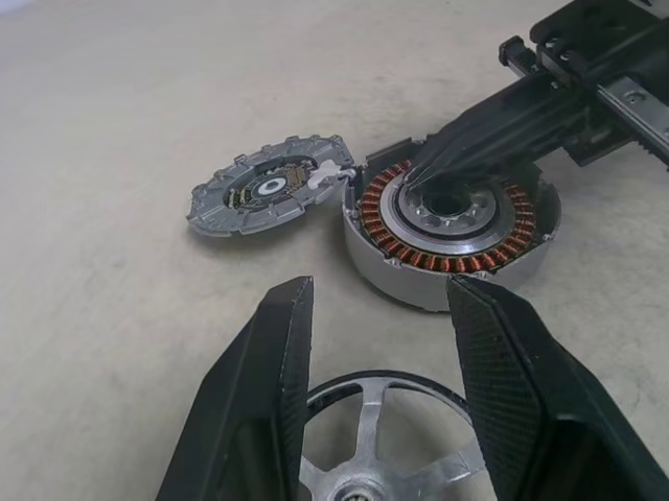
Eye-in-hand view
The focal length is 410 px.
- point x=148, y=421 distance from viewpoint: 6.0 in
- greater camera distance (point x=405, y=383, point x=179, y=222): Point x=179, y=222
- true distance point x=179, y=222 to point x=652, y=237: 9.1 in
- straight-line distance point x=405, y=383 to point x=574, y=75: 4.8 in
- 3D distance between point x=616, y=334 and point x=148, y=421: 7.1 in
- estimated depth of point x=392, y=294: 6.7 in
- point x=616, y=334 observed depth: 6.2 in
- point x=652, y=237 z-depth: 7.3 in
